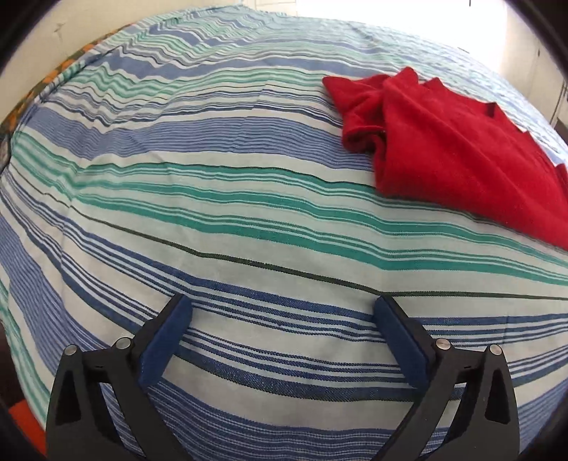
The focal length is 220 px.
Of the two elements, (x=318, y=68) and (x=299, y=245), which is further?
(x=318, y=68)

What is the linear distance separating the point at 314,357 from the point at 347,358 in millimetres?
13

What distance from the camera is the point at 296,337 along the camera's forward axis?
0.270ft

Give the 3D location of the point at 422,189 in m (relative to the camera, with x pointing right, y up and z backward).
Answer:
(0.085, 0.027, -0.110)

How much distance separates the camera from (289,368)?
0.248 feet

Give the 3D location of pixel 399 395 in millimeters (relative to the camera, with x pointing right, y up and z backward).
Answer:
(49, -67, -63)

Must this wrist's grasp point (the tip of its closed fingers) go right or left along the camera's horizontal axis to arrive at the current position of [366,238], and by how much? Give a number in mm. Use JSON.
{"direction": "right", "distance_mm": 42}

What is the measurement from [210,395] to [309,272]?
0.233 feet

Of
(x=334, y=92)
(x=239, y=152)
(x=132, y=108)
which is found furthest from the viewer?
(x=132, y=108)

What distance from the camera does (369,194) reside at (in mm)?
118

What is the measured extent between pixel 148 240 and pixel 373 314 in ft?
0.424

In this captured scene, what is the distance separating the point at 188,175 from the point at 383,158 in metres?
0.134

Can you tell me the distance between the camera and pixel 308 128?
0.522ft

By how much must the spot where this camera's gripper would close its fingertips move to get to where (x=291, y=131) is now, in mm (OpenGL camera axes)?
(7, 115, -27)

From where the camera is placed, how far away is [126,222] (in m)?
0.126

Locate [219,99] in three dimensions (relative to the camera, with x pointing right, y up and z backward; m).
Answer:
(-0.069, 0.149, -0.202)

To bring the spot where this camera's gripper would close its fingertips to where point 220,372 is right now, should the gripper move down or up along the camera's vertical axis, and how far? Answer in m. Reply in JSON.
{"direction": "down", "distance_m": 0.023}

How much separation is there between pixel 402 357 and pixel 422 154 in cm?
11.9

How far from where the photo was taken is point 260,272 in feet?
0.327

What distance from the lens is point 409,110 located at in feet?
0.409

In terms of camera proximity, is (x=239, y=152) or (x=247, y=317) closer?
(x=247, y=317)

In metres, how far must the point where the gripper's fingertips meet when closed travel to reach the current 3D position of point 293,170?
0.075

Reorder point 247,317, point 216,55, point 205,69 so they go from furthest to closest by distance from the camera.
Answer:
point 216,55 → point 205,69 → point 247,317

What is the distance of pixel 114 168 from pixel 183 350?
0.191 metres

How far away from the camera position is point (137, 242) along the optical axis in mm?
116

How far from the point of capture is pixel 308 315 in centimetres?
8.7

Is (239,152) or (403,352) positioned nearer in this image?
(403,352)
